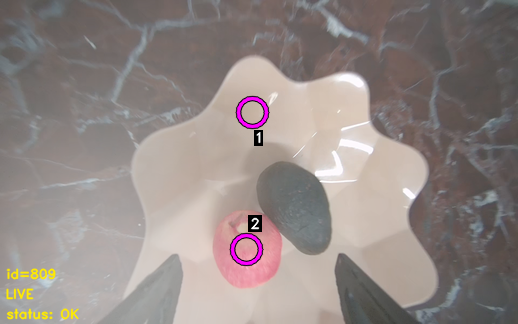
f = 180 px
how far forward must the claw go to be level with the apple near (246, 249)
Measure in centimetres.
2.9 centimeters
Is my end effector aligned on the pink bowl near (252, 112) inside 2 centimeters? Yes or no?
no
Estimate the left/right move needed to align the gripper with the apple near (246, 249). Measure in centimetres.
0.7 centimeters to the left
